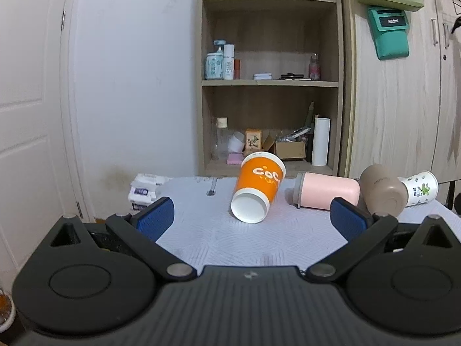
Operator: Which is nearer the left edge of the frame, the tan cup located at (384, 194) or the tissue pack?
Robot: The tissue pack
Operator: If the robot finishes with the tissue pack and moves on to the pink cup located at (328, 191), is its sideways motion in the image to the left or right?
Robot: Right
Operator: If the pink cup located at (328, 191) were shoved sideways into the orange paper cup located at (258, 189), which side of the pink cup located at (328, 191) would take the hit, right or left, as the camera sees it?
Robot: Left
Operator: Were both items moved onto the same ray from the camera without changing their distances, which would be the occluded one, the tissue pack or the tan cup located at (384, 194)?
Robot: The tissue pack
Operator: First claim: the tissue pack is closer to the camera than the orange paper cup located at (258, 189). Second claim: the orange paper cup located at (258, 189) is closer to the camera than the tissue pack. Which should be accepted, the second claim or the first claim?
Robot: The second claim
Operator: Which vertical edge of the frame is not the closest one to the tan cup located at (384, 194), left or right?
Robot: Left
